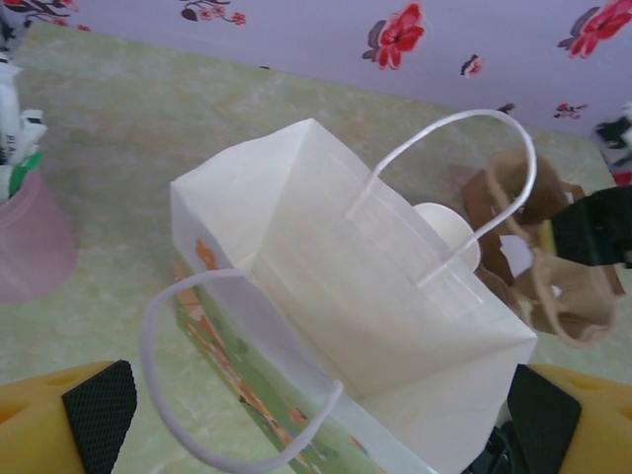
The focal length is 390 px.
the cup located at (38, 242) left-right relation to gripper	left
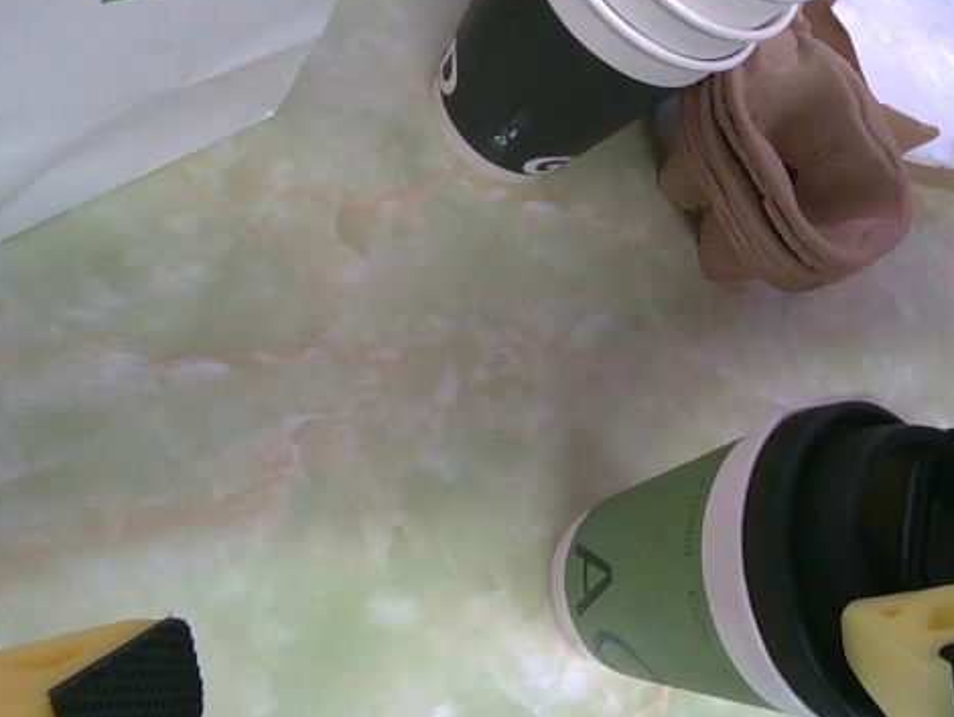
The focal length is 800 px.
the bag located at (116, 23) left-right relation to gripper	left
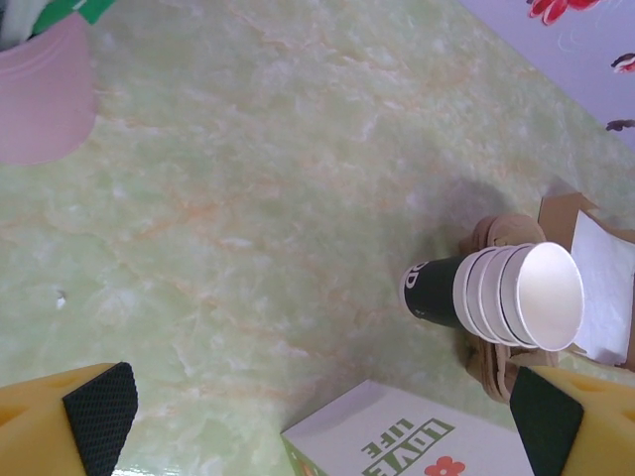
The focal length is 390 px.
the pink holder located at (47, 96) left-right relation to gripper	left
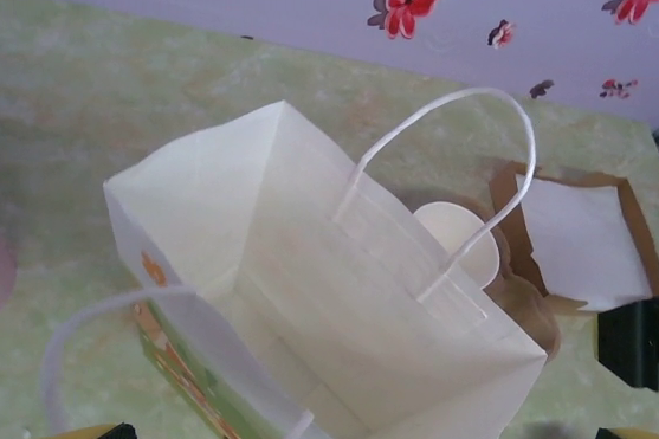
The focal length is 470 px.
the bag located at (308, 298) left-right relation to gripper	left
